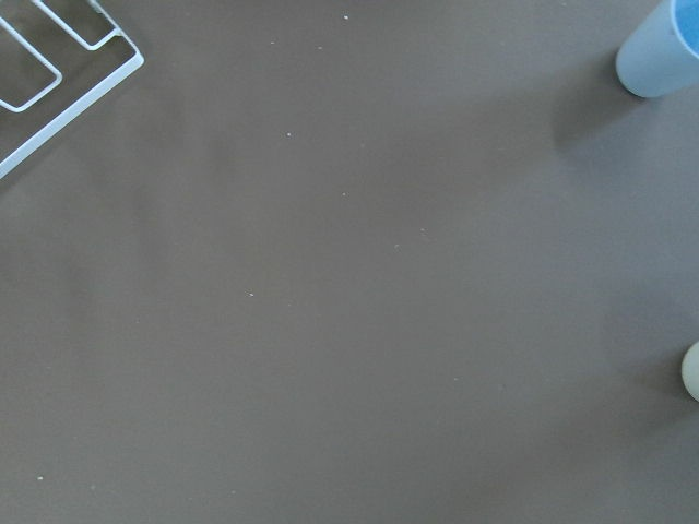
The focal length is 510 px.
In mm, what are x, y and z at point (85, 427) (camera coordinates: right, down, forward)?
(-194, 119, 372)

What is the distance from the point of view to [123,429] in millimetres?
374

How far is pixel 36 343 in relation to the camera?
37.4 centimetres

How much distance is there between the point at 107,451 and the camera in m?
0.372

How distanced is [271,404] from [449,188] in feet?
0.728

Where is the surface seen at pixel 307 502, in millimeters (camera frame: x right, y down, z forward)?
(-32, 179, 383)

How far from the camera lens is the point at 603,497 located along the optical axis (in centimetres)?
40.5

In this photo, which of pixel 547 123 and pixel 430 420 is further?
pixel 547 123

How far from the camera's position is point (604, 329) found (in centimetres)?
41.7

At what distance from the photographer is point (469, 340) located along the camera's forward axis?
0.406 metres

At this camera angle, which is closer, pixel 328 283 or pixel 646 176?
pixel 328 283

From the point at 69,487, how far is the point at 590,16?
0.564 meters

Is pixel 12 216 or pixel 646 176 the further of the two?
pixel 646 176

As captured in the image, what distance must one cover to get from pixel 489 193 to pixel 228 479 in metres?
0.303

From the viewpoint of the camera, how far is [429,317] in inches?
15.92

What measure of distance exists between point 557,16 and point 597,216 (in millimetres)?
177

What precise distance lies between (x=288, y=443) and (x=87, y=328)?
0.173 meters

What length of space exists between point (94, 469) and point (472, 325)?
0.304 meters

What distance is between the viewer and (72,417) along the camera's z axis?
372mm

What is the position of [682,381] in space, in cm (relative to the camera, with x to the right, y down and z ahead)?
(27.6, 9.7, 42.1)

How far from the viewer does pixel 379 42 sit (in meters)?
0.419
